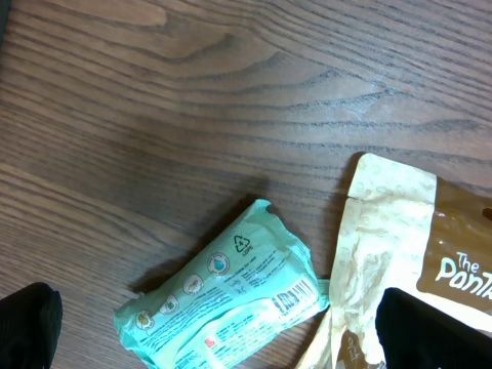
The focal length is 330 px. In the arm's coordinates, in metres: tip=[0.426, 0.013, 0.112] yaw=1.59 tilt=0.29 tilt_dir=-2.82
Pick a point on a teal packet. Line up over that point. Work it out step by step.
Teal packet: pixel (246, 290)
Going straight down, the gripper lands at: (229, 206)
Error right in the picture ~ 0.011 m
Error up in the picture ~ -0.043 m
Picture right, in the arm's axes = (cos(yaw), sin(yaw)) = (cos(1.59), sin(1.59)) = (-0.019, 1.000)
Picture up, in the arm's axes = (-sin(yaw), cos(yaw)) = (-1.000, -0.019)
Move = error right * picture right + error up * picture up = 0.011 * (-0.019, 1.000) + (-0.043) * (-1.000, -0.019) = (0.043, 0.012) m
Target = tip + move = (0.426, 0.013) + (0.043, 0.012) = (0.469, 0.025) m
Length of the move = sqrt(0.043**2 + 0.012**2) = 0.045 m
Lined up before moving (within 0.02 m)? 0.045 >= 0.02, so no
